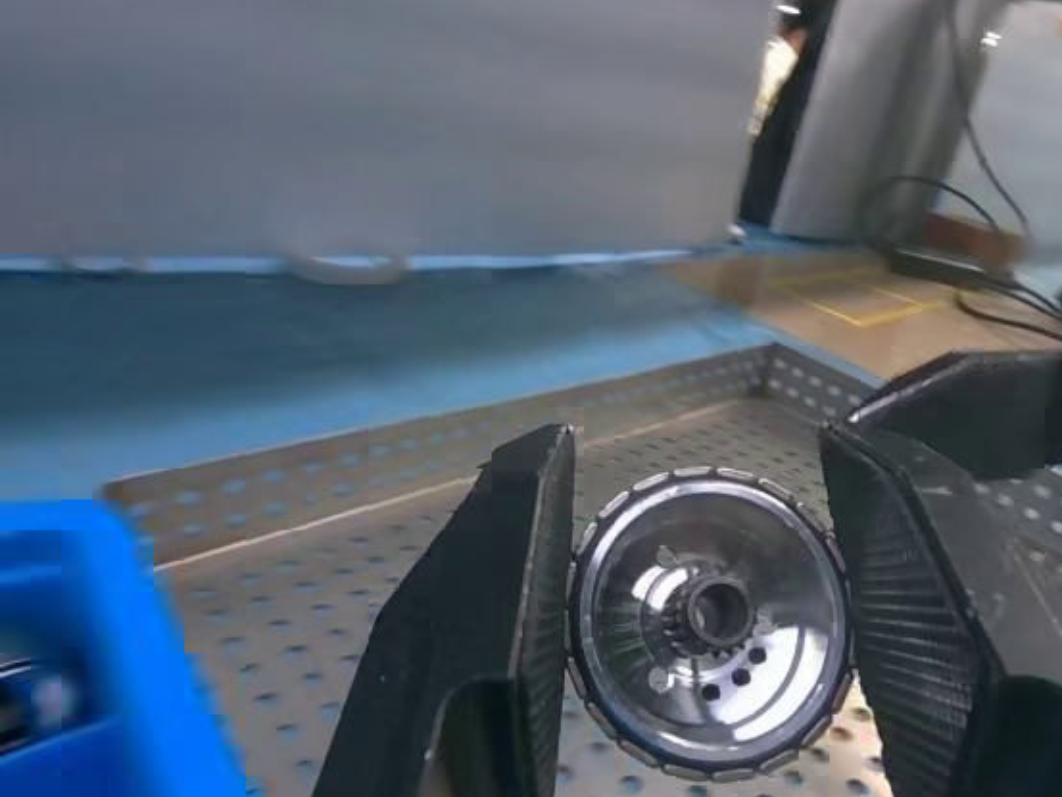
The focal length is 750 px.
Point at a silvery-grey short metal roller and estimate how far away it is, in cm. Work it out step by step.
Pixel: (705, 602)
Edge pixels: (710, 467), (710, 778)
Size in the image = 778 − 467 = 311 px
Real size ≈ 3.8 cm
Depth = focal length × real size ÷ size in the image = 750 × 3.8 ÷ 311 = 9.2 cm
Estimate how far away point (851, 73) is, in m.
0.941
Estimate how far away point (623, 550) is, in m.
0.098
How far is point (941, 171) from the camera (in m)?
1.057
